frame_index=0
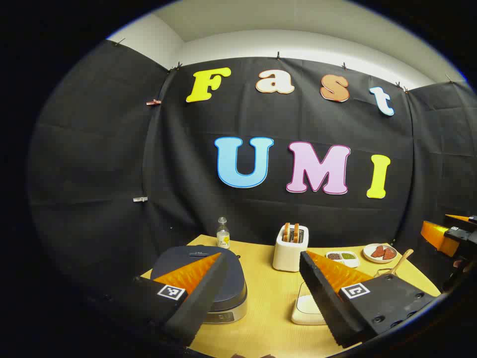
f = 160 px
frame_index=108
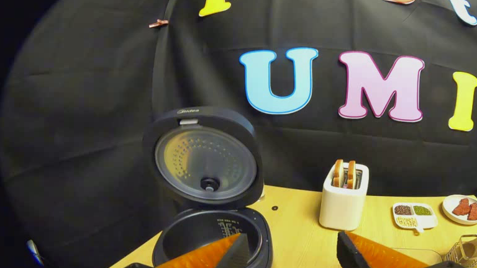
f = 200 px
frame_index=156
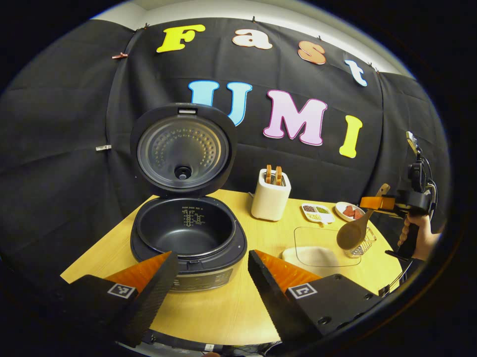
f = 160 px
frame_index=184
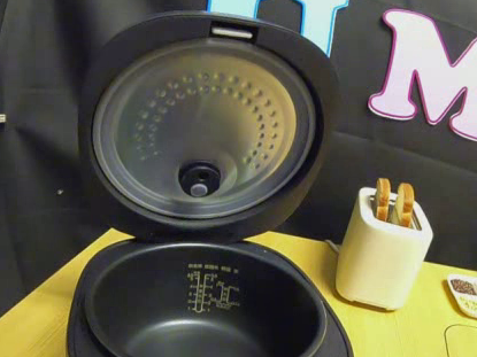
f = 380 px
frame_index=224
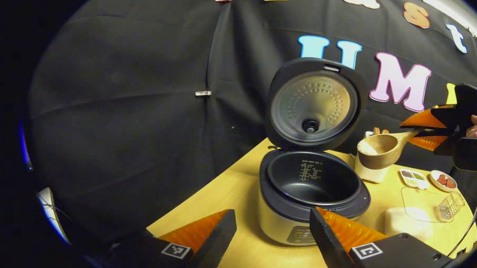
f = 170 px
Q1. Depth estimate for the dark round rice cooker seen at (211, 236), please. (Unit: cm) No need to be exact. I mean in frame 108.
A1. 43

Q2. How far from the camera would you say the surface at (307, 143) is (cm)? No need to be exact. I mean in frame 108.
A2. 76

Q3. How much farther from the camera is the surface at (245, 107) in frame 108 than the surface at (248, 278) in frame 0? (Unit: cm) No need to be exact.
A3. 36

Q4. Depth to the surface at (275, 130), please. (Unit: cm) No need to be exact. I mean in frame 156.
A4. 79

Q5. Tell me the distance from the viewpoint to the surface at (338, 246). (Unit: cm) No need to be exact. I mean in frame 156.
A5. 45

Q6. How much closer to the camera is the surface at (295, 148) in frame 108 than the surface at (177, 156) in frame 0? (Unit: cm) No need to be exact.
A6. 15

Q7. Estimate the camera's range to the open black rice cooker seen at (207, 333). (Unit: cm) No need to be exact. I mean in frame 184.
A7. 38

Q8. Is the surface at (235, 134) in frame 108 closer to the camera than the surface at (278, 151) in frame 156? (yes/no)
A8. Yes.

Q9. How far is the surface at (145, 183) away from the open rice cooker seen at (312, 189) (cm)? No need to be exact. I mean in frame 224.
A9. 75

